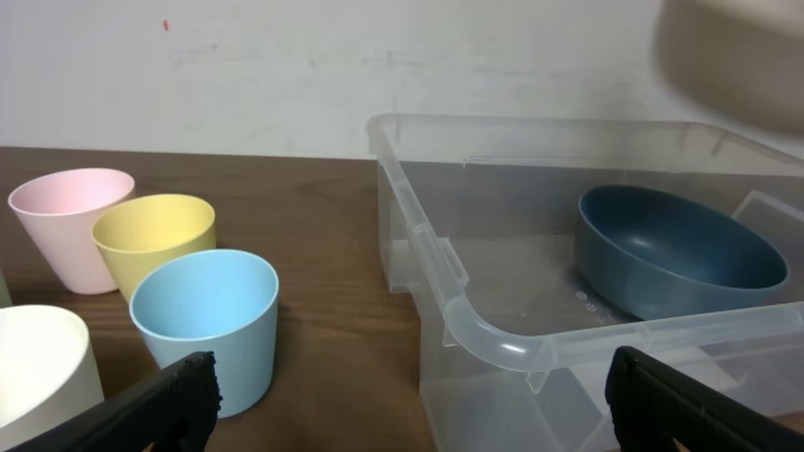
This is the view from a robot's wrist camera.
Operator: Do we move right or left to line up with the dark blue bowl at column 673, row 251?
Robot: right
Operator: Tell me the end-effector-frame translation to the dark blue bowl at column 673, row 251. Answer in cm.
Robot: right by 28.2, then down by 13.7, then forward by 29.9
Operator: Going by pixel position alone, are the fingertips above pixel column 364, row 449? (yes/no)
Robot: Yes
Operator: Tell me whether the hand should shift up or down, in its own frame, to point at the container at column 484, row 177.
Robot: down
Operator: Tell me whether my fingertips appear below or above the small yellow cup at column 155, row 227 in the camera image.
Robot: Below
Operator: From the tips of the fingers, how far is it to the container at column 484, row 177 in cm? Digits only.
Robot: 34.1
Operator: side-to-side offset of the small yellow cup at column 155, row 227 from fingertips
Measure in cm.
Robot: left by 19.3
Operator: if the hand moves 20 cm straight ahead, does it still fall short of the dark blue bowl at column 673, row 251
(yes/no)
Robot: Yes
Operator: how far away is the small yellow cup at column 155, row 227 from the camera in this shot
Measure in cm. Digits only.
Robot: 31.4
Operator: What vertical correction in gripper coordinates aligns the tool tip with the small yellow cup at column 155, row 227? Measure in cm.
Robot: down by 6.6
